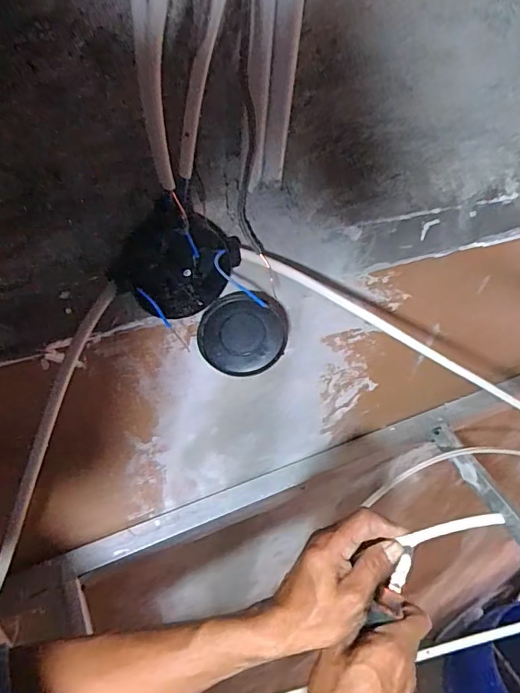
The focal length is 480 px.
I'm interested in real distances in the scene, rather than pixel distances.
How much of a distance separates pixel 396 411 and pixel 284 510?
0.820 feet

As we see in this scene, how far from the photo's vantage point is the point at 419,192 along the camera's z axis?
0.495m

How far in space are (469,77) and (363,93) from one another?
4.89 inches

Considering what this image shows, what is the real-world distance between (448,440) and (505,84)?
512 millimetres

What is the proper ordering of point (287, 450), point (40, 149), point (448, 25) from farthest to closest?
point (287, 450) → point (448, 25) → point (40, 149)

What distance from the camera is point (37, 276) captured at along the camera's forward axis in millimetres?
366

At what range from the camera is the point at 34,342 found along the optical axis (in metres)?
0.392

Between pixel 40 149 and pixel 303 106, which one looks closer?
pixel 40 149

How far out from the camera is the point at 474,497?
114.4cm

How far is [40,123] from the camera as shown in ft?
1.077

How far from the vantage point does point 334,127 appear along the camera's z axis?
0.431m

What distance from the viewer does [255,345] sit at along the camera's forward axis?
0.464 metres

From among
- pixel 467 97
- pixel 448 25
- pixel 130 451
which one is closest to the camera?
pixel 448 25

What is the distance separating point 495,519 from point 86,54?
45.2 centimetres

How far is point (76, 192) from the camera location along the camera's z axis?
0.354 m

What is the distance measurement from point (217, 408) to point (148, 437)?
0.084m

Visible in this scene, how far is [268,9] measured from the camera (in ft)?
1.090

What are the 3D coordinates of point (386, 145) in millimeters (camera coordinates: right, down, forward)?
(120, -191, 459)

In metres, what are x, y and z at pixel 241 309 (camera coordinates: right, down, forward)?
(-0.017, -0.034, 0.442)

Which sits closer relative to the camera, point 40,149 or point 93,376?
point 40,149

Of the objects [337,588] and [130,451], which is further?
[130,451]

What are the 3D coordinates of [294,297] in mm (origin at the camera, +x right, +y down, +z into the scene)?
(35, -50, 496)

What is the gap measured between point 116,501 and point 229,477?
0.512 ft
